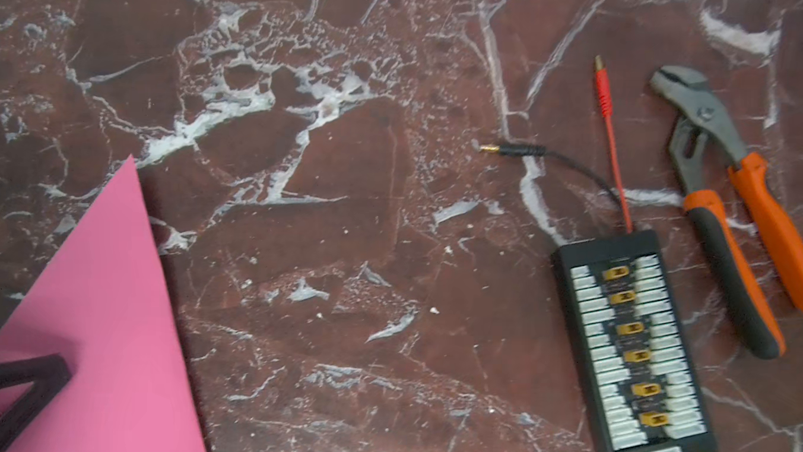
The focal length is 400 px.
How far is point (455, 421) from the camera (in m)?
0.254
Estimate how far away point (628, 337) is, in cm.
25.2
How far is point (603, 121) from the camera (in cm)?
30.3
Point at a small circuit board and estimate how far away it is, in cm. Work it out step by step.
Position in the image: (655, 441)
Edges: (579, 374), (688, 349)
Size in pixels = √((688 − 579)² + (374 − 349)²) = 112 px
Real size ≈ 7.0 cm
Depth = focal length × real size / size in pixels = 400 × 7.0 / 112 = 25.0 cm
